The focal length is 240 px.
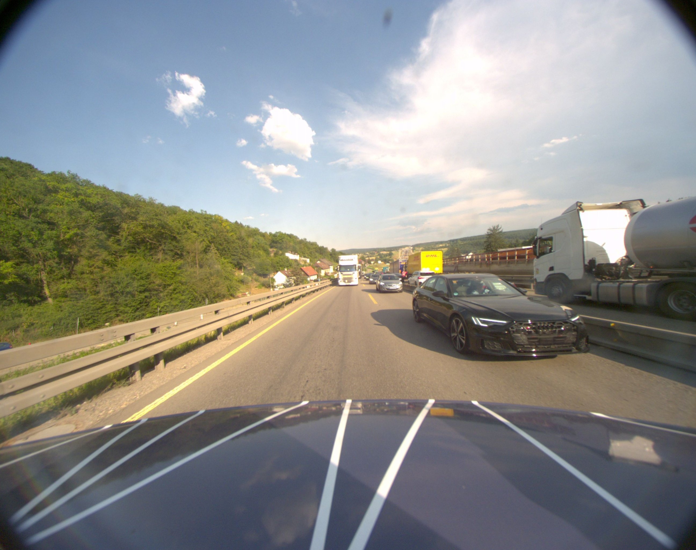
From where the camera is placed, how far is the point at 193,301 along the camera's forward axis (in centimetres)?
5384

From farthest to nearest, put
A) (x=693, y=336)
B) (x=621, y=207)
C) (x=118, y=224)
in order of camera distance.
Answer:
(x=118, y=224), (x=621, y=207), (x=693, y=336)

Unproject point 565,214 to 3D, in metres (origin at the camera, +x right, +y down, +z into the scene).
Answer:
(8.52, -2.51, 9.65)

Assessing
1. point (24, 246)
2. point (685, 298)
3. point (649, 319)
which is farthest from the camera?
point (24, 246)

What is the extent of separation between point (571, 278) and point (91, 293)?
2390 inches

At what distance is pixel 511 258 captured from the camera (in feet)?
96.6

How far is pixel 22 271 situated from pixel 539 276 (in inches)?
2512

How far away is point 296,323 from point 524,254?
88.1 ft

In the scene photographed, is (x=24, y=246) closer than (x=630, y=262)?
No

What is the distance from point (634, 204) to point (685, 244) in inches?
160

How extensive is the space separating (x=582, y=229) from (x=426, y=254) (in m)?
20.7

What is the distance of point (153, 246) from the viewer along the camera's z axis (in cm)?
6278

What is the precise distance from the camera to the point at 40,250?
3578 cm

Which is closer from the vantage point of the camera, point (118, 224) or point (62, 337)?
point (62, 337)

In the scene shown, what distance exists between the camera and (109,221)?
2439 inches

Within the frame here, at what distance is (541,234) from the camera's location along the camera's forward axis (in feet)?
35.5

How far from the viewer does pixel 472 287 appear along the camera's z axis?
20.3ft

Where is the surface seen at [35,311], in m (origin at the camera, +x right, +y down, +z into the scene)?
(-45.71, 4.87, 35.58)

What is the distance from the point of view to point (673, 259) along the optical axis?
21.7ft

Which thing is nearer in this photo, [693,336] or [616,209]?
[693,336]

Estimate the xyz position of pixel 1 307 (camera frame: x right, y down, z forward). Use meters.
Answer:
(-49.46, 4.19, 34.75)

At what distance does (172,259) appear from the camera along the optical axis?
6039 centimetres

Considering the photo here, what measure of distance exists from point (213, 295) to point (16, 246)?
28.8 meters
